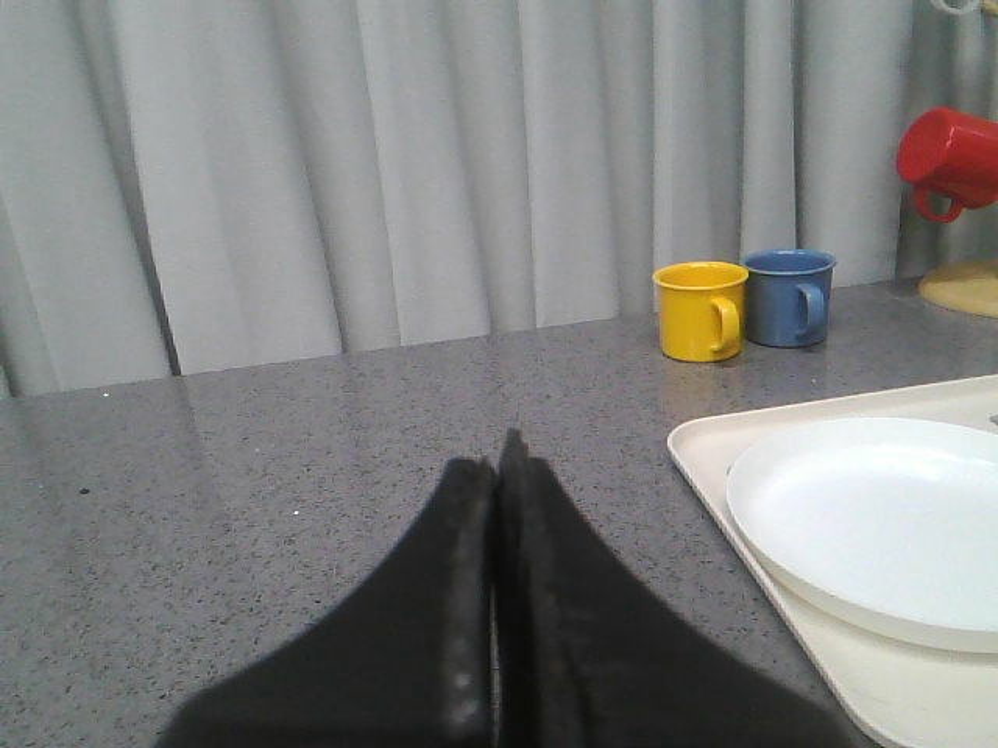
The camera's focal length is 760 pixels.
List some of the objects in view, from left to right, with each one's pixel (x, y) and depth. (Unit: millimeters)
- gray curtain: [187, 186], 679 mm
- yellow mug: [700, 303], 627 mm
- blue mug: [788, 292], 642 mm
- white plate: [886, 525], 411 mm
- beige tray: [900, 694], 308 mm
- red mug: [950, 153], 644 mm

